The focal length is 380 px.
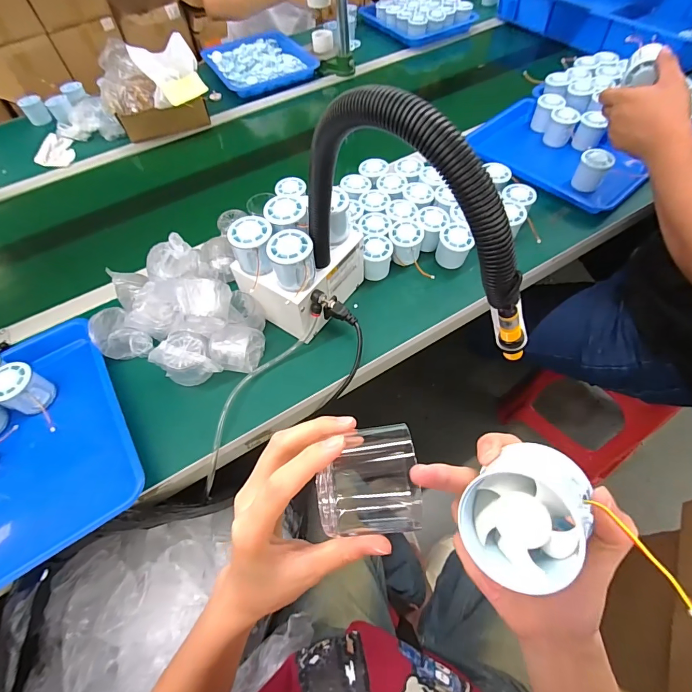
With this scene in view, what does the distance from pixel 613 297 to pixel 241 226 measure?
2.441ft

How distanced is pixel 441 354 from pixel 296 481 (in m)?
1.187

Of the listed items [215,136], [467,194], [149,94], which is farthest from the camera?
[215,136]

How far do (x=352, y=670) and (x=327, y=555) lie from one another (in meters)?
0.275

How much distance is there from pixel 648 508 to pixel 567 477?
4.570ft

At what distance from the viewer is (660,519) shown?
1.168 metres

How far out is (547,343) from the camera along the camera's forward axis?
0.836 meters

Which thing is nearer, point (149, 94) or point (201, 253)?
point (201, 253)

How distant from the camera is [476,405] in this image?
1.357m

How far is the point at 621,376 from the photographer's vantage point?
777 millimetres

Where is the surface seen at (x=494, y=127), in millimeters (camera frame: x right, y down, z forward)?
(366, -539, 942)

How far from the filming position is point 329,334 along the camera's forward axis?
1.974ft

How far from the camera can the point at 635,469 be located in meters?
1.229

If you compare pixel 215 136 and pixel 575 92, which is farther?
pixel 215 136

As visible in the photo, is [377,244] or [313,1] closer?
[377,244]

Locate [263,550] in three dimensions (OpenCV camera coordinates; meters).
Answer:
(-0.047, 0.117, 0.217)

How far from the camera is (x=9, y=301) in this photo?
828 mm

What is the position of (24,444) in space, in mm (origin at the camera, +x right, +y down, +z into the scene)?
(-451, 138, 536)

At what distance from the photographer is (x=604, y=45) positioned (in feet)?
3.432

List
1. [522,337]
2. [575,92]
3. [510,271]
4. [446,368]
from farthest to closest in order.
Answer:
1. [446,368]
2. [575,92]
3. [522,337]
4. [510,271]

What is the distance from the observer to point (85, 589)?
19.37 inches

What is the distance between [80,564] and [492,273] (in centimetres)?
65.6

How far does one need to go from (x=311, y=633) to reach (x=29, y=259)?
2.995 ft
